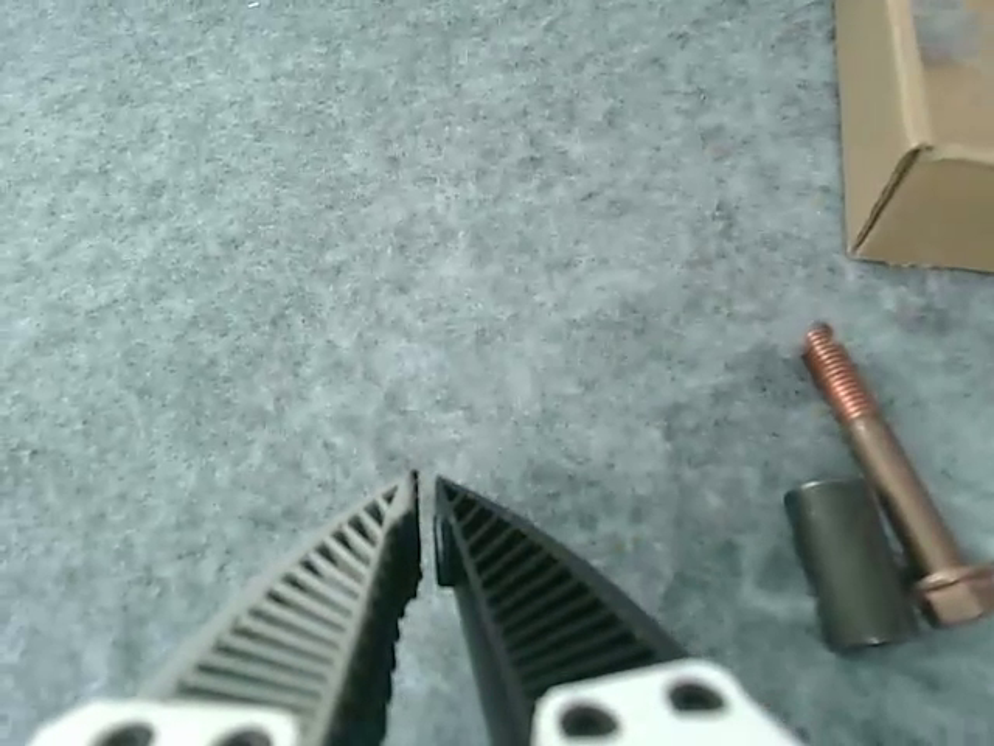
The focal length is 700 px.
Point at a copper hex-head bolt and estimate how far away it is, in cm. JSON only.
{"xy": [954, 589], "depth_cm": 14.2}
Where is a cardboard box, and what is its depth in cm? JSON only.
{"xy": [917, 112], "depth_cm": 16.4}
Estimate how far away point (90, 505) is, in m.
0.176
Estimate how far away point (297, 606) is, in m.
0.088
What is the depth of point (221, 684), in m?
0.077
